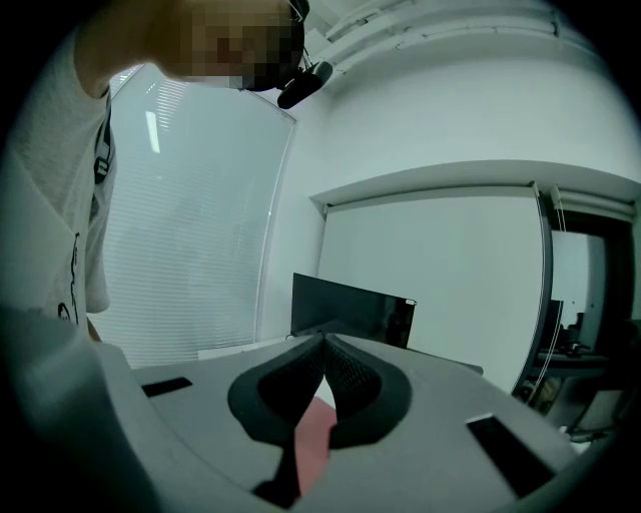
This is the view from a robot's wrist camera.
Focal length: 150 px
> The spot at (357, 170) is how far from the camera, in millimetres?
About 857 mm
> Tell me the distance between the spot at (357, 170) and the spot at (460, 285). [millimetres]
About 845 mm
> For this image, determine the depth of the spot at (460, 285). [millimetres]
About 539 mm
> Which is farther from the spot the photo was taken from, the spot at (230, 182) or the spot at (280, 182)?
The spot at (280, 182)
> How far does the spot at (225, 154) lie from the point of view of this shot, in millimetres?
About 710 mm
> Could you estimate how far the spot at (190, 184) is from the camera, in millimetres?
About 606 mm
